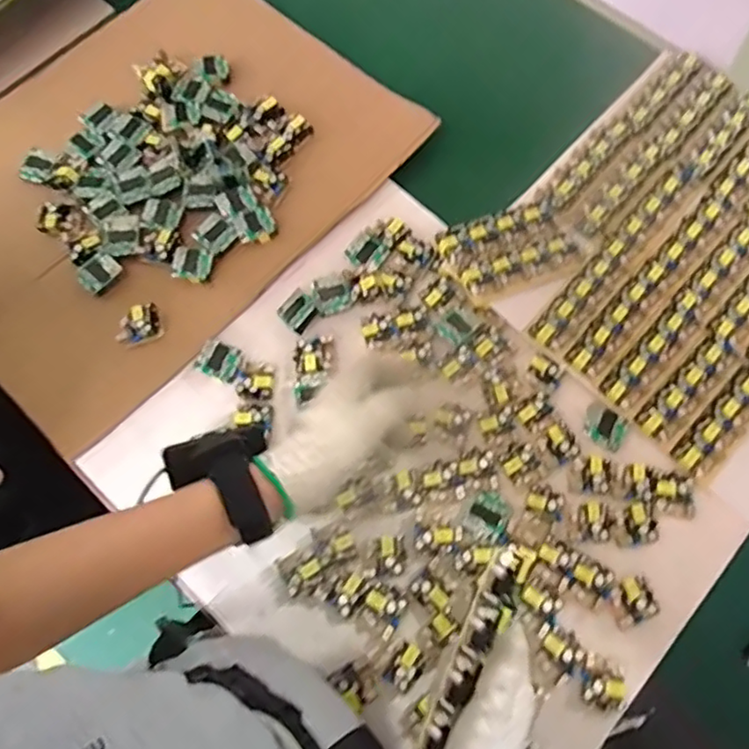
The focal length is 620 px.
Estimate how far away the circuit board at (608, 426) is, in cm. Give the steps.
Endpoints: (585, 416), (624, 438)
Physical size ≈ 4.2 cm
Size in the image = √((624 - 585)² + (438 - 416)²) = 45 px
Depth = focal length × physical size / size in the image = 620 × 4.2 / 45 = 57.9 cm
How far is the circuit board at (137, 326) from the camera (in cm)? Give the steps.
Endpoints: (119, 326), (163, 326)
Physical size ≈ 4.3 cm
Size in the image = 163 - 119 = 44 px
Depth = focal length × physical size / size in the image = 620 × 4.3 / 44 = 60.6 cm
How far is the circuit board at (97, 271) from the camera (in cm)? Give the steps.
Endpoints: (83, 288), (115, 258)
Physical size ≈ 4.4 cm
Size in the image = √((115 - 83)² + (288 - 258)²) = 44 px
Depth = focal length × physical size / size in the image = 620 × 4.4 / 44 = 62.0 cm
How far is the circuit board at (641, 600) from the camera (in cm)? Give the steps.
Endpoints: (637, 575), (637, 624)
Physical size ≈ 4.2 cm
Size in the image = 624 - 575 = 49 px
Depth = focal length × physical size / size in the image = 620 × 4.2 / 49 = 53.1 cm
